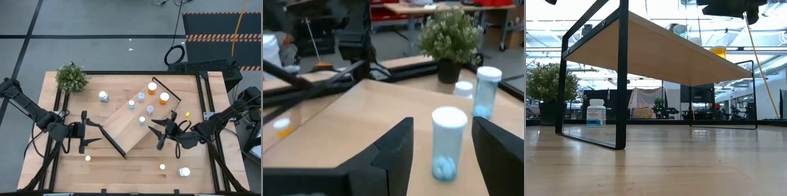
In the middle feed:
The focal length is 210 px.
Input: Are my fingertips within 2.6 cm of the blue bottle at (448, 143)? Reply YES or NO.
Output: NO
